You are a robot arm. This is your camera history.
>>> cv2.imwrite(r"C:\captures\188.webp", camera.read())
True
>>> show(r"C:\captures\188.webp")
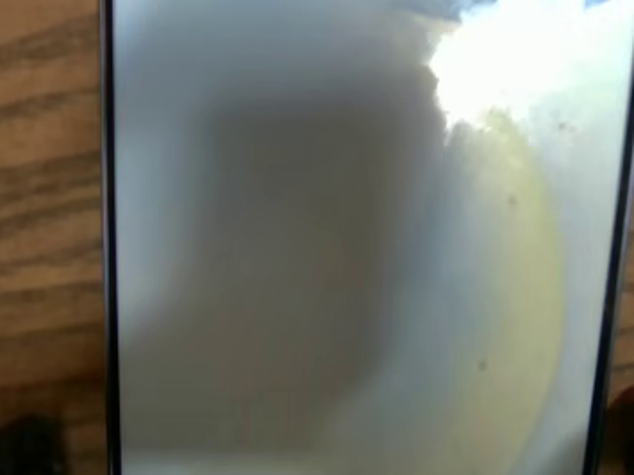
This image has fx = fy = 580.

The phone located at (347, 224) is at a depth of 3 inches.
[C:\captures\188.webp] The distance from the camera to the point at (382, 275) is 3 inches.
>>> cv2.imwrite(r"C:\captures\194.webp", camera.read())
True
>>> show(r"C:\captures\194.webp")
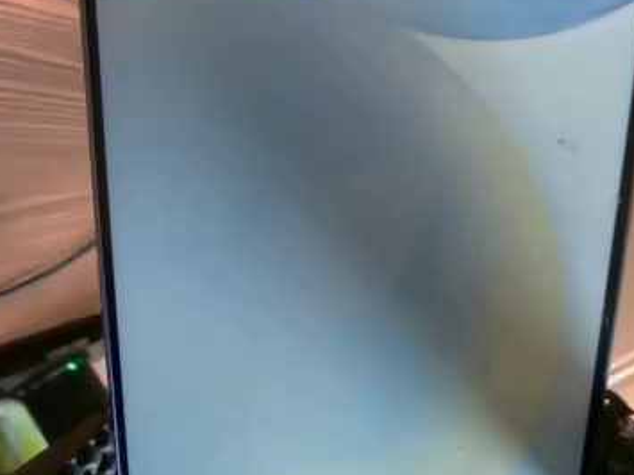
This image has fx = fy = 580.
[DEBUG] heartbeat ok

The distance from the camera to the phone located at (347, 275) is 3 inches.
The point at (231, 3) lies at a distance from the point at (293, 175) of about 1 inch.
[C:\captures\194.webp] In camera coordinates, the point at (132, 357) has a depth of 3 inches.
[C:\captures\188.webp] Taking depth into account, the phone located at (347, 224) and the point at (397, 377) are 1 inch apart.
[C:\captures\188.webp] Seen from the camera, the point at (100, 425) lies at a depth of 4 inches.
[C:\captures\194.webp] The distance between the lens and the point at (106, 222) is 3 inches.
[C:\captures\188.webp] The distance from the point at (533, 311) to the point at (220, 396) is 2 inches.
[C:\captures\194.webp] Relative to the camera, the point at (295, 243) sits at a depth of 3 inches.
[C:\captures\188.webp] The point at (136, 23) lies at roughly 3 inches from the camera.
